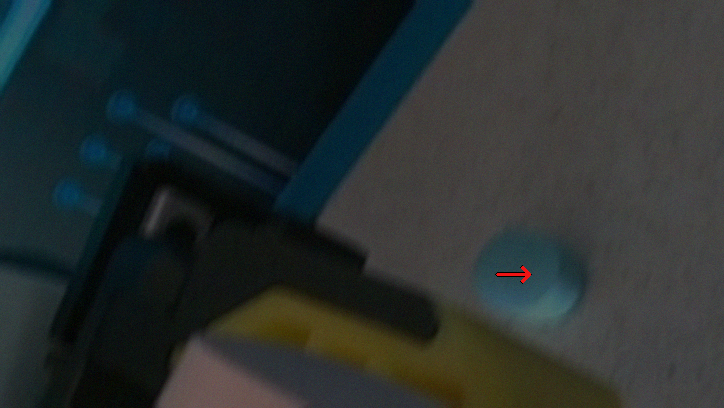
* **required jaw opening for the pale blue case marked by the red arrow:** 5.9 cm
